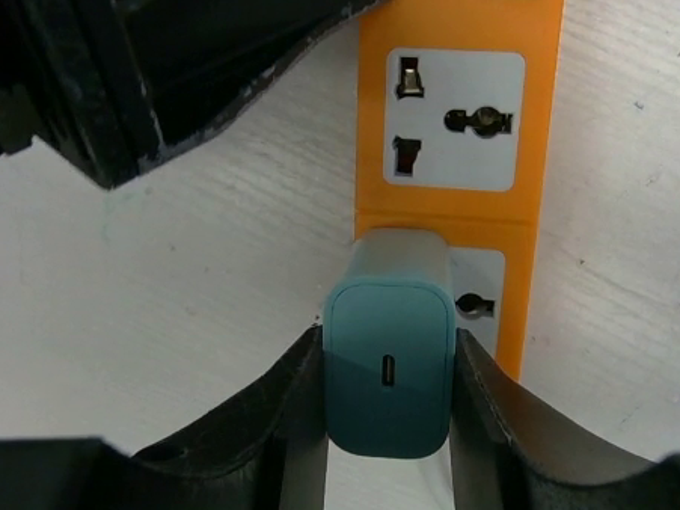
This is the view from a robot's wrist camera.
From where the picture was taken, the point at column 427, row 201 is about 0.155 m away.
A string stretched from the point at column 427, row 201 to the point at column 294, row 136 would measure 0.055 m.
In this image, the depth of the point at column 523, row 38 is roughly 0.138 m.
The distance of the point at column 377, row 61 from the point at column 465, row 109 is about 0.025 m.
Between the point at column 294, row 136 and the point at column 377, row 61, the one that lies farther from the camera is the point at column 294, row 136.
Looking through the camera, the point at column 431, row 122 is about 0.149 m away.
